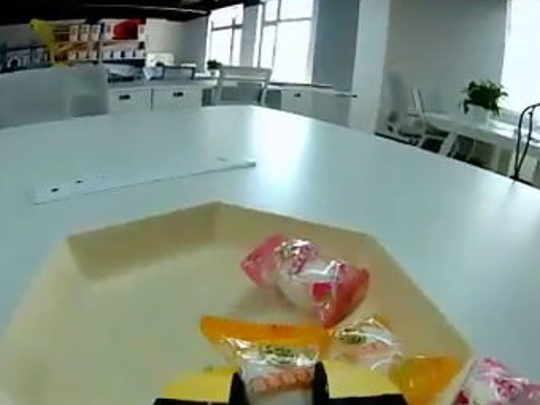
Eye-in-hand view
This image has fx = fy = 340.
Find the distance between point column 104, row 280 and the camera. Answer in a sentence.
Seen from the camera, point column 104, row 280 lies at a depth of 0.180 m.

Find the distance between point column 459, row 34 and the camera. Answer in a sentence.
Seen from the camera, point column 459, row 34 lies at a depth of 3.611 m.

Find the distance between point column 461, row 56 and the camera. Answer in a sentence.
Seen from the camera, point column 461, row 56 lies at a depth of 3.668 m.

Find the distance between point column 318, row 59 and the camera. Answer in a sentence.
Seen from the camera, point column 318, row 59 lies at a depth of 3.989 m.

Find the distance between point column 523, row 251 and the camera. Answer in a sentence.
Seen from the camera, point column 523, row 251 lies at a depth of 0.268 m.

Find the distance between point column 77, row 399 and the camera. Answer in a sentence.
Seen from the camera, point column 77, row 399 lies at a depth of 0.101 m.

